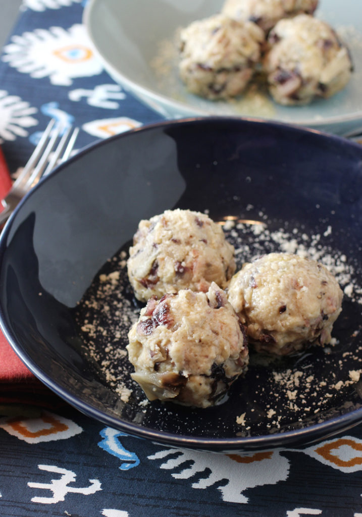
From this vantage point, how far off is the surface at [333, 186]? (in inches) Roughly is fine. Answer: 18
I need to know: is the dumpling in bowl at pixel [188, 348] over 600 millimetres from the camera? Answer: No.
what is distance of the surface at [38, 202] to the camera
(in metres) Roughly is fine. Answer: 0.42
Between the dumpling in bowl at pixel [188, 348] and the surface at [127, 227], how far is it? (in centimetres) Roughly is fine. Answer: 12
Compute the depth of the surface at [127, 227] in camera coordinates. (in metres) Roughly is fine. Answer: 0.45
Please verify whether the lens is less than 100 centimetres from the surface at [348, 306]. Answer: Yes.
